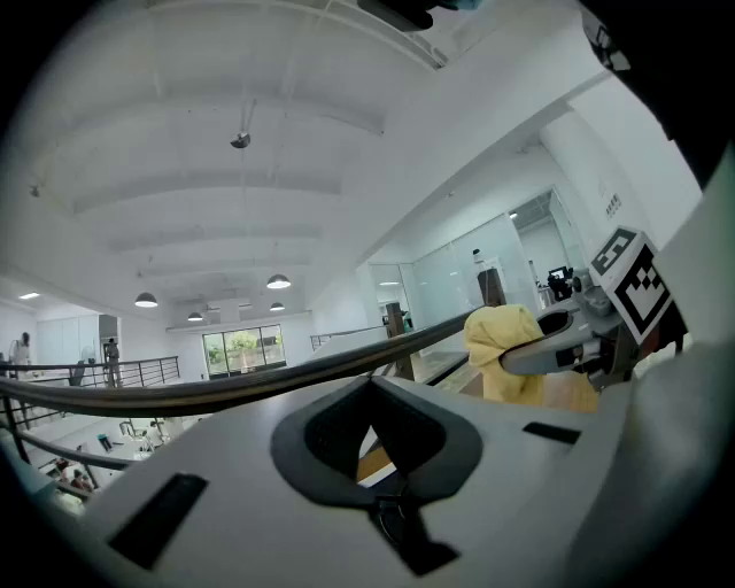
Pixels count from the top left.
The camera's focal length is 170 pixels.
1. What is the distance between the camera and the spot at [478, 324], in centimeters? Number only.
18.1
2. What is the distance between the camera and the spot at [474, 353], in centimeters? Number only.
18.2
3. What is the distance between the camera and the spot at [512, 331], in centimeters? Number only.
16.1
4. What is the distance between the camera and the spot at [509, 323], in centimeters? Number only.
16.6
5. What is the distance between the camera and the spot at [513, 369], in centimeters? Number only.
14.9
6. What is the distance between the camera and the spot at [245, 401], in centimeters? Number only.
32.1
